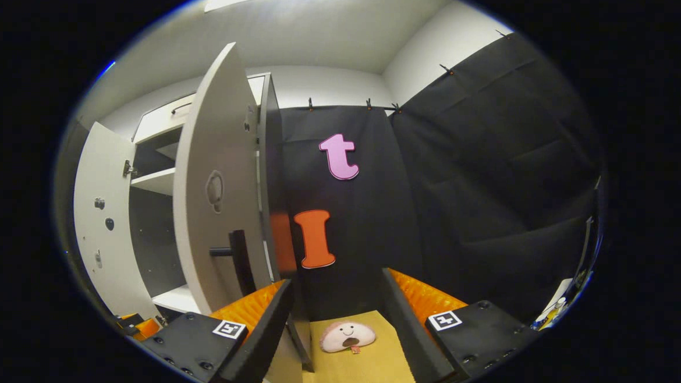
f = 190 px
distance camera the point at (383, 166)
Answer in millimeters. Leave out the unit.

1002

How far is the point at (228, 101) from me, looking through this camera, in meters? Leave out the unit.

0.213

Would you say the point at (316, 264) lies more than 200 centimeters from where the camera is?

No

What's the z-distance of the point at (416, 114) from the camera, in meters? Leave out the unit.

1.000

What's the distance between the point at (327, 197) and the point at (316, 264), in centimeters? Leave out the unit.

38.6

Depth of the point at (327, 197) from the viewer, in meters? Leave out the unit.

0.922

